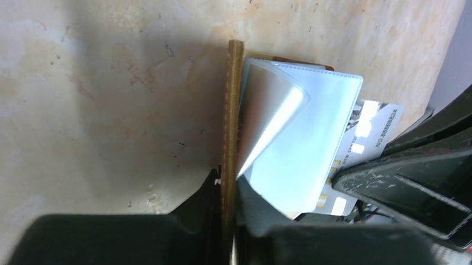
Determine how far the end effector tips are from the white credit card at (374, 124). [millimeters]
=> My estimate: 91 mm.
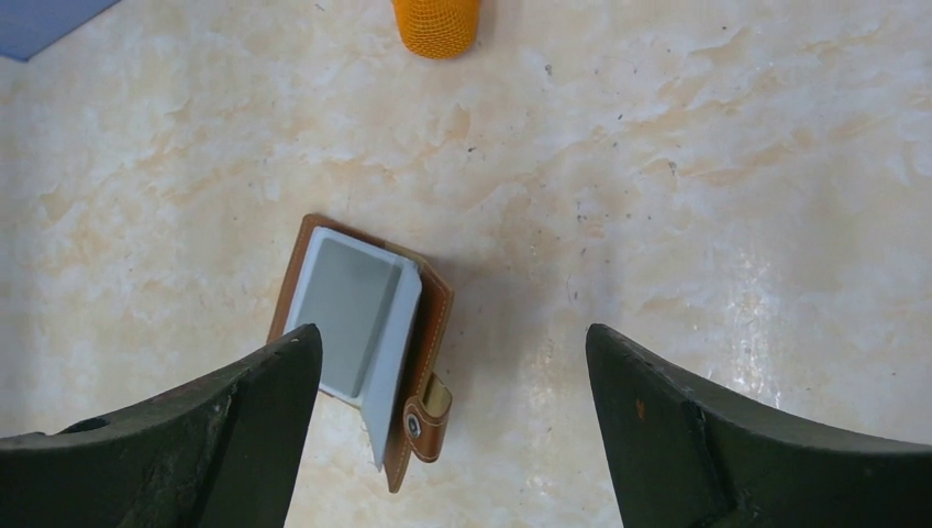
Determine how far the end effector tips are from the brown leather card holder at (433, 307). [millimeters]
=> My estimate: 74 mm.
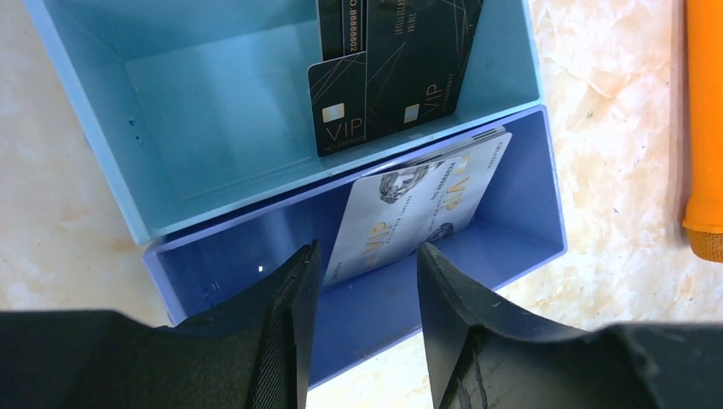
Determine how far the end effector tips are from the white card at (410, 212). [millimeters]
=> My estimate: 38 mm.
